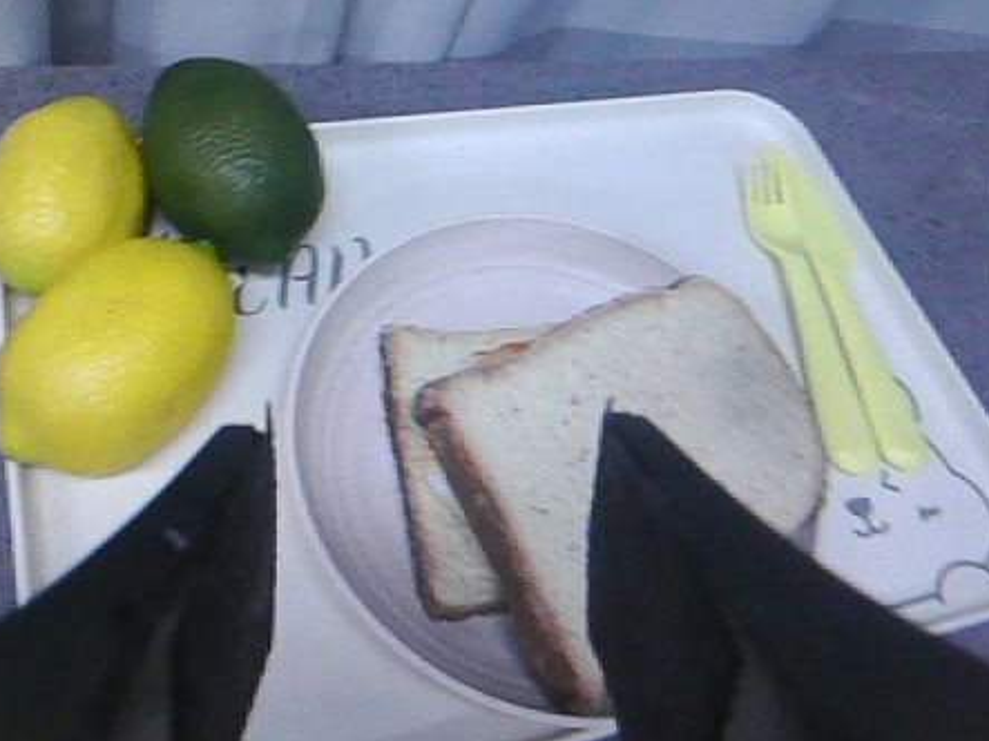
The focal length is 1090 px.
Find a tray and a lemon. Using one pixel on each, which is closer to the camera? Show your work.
Tray: at (639, 170), depth ≈ 51.0 cm
Lemon: at (112, 360), depth ≈ 33.3 cm
Compare the depths: 33.3 < 51.0
Closer to the camera: lemon
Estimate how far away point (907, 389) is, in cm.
46.7
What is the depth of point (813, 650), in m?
0.072
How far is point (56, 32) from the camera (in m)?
0.487
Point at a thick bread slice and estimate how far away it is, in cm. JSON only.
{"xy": [679, 355], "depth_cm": 38.3}
